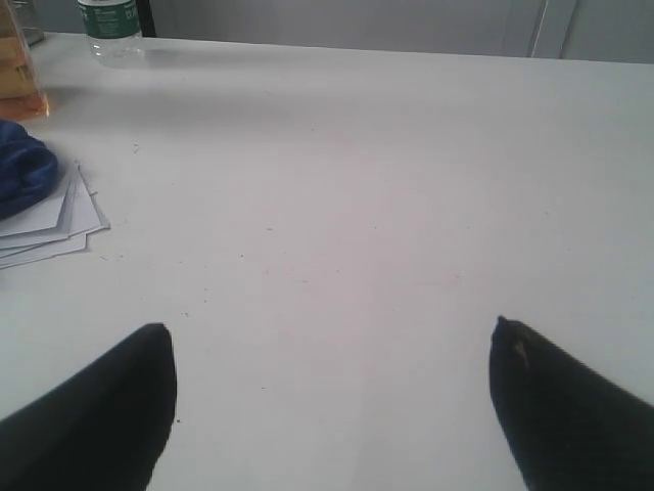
1. Point to the plastic bottle, then give the depth in inches.
[110, 18], 22.4 inches
2. What distance separates the surface at [201, 180] from the camera? [inches]
In camera coordinates, the surface at [201, 180] has a depth of 16.3 inches.
